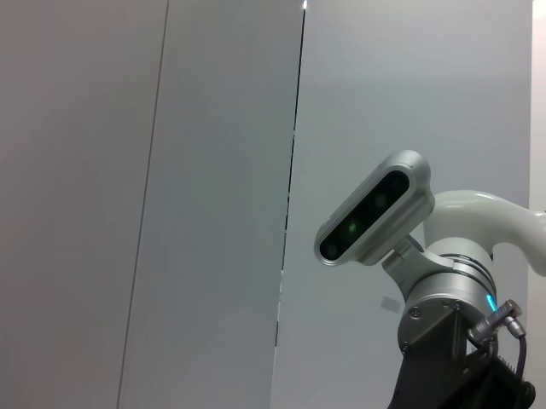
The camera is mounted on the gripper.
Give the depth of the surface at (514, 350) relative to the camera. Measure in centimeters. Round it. 82cm.
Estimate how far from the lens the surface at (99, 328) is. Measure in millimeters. 562mm.
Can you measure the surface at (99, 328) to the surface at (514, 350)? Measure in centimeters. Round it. 63cm.
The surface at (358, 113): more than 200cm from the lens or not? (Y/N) N.
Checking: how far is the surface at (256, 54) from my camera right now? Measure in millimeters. 858mm.
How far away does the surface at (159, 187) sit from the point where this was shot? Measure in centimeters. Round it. 65cm.
